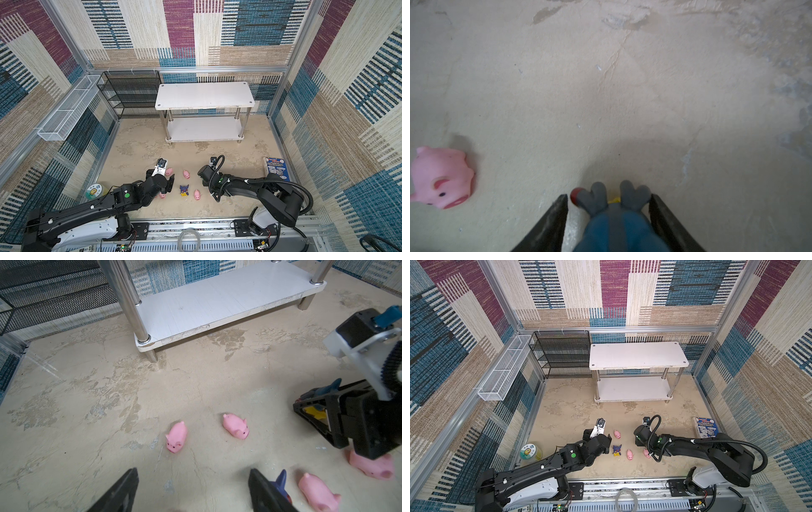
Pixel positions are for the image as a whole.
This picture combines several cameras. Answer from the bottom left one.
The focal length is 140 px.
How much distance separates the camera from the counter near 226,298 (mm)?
369 millimeters.

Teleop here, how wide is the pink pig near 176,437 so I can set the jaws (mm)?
32 millimeters.

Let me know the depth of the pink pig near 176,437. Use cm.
23.8 centimeters.

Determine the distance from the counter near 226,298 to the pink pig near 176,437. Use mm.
340 millimeters.

